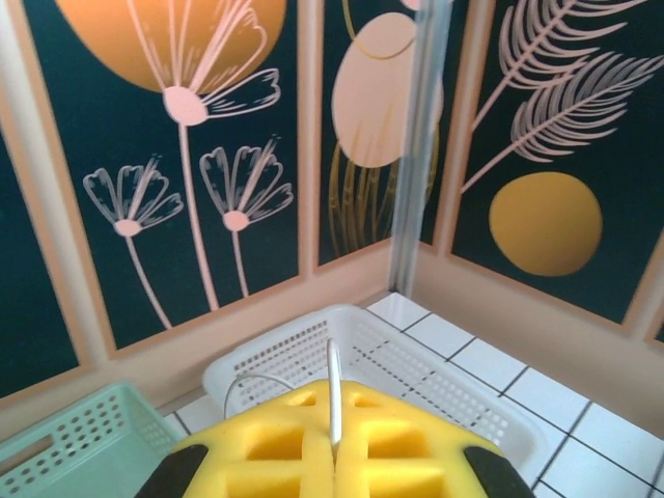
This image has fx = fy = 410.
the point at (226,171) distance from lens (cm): 55.4
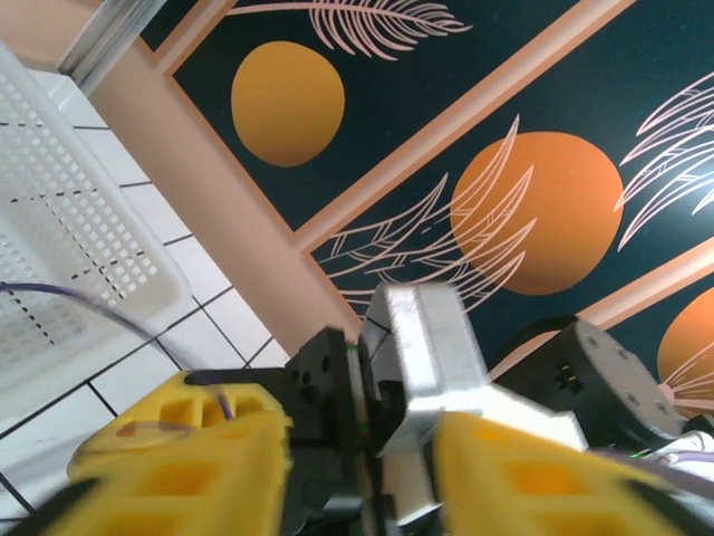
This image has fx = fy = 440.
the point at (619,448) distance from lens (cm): 16.7
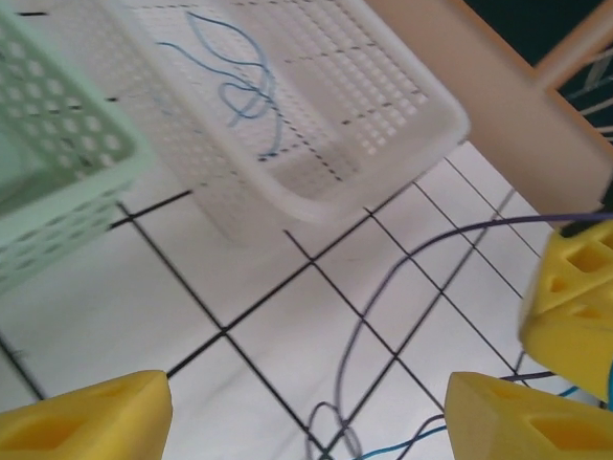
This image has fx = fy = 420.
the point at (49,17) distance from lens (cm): 33.8
